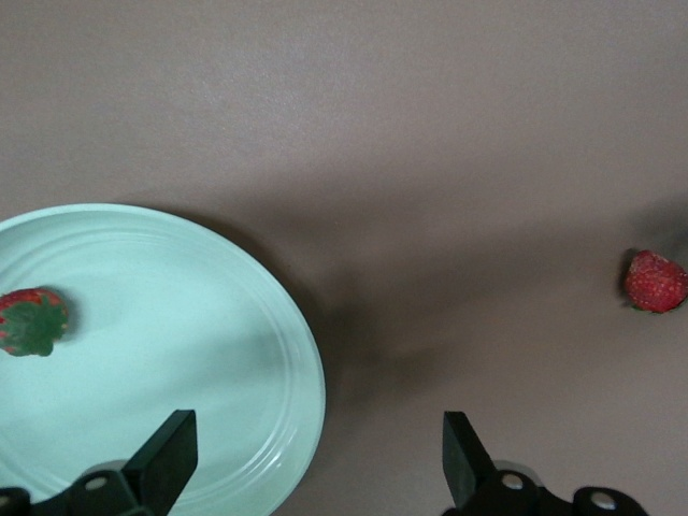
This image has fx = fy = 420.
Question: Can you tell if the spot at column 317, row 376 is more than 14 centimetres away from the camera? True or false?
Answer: True.

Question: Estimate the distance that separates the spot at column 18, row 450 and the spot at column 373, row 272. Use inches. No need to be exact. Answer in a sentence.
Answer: A string stretched from the spot at column 18, row 450 to the spot at column 373, row 272 would measure 8 inches.

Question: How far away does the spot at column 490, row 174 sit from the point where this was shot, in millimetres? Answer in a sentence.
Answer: The spot at column 490, row 174 lies at roughly 221 millimetres from the camera.

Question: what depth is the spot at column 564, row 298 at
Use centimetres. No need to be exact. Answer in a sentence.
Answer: The z-distance from the camera to the spot at column 564, row 298 is 24 centimetres.

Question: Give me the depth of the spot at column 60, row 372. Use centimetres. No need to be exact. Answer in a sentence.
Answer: The spot at column 60, row 372 has a depth from the camera of 22 centimetres.

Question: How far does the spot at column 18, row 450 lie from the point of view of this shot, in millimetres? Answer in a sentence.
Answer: The spot at column 18, row 450 appears at a camera distance of 222 millimetres.

